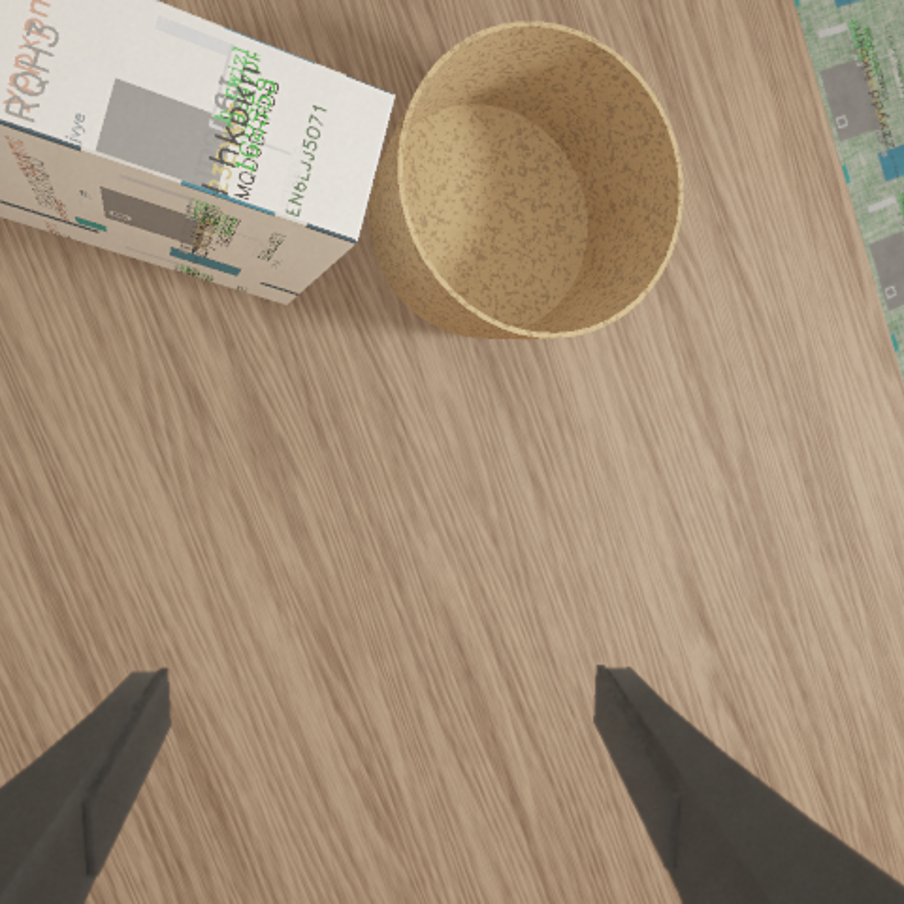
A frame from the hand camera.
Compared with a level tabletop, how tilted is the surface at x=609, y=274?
84°

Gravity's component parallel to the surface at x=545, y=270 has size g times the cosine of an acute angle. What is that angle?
90°

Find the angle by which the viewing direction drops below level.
70°

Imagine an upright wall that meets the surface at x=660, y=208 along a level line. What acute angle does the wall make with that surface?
5°

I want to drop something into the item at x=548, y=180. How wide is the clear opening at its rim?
13 cm

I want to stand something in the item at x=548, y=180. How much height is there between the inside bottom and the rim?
7 cm

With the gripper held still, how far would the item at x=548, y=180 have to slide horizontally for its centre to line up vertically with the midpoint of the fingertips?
19 cm

